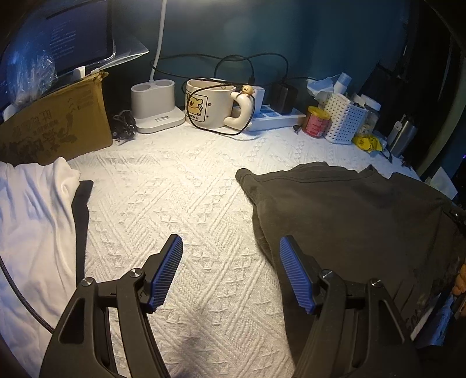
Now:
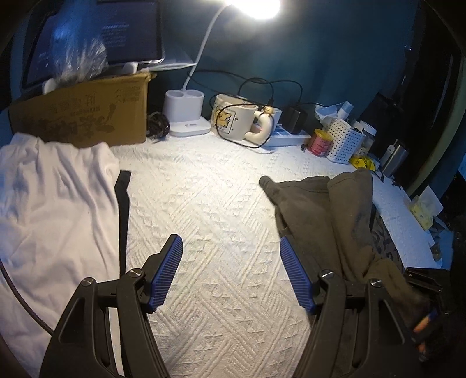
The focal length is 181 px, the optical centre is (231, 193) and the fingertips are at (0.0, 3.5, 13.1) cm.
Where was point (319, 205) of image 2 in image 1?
[312, 198]
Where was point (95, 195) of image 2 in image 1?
[56, 213]
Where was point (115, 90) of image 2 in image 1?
[67, 100]
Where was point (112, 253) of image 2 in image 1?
[69, 274]
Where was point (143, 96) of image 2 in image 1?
[97, 98]
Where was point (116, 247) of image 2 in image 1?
[72, 267]
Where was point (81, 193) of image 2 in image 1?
[46, 212]
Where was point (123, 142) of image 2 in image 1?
[88, 150]
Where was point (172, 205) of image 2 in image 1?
[129, 216]
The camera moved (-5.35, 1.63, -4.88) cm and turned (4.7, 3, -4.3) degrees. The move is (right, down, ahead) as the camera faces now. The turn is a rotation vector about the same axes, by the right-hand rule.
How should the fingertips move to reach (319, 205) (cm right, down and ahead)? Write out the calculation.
Match in image 1: (312, 198)
Lens distortion: too large to triangulate
Depth ≈ 28.8 cm
Right of the camera ≈ 15.3 cm
Down from the camera ≈ 2.1 cm
From the fingertips = (right, down, depth) - fingertips = (15.3, 2.1, 28.8) - (0.0, 3.5, 13.1) = (15.3, -1.4, 15.7) cm
Would closing now pinch that exact spot? no
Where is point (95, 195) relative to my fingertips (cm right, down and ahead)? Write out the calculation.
Match in image 1: (56, 213)
Lens distortion: too large to triangulate
Depth ≈ 17.0 cm
Right of the camera ≈ -16.2 cm
Down from the camera ≈ 0.2 cm
From the fingertips = (right, down, depth) - fingertips = (-16.2, 0.2, 17.0) - (0.0, 3.5, 13.1) = (-16.2, -3.3, 3.9) cm
Would closing now pinch that exact spot? no
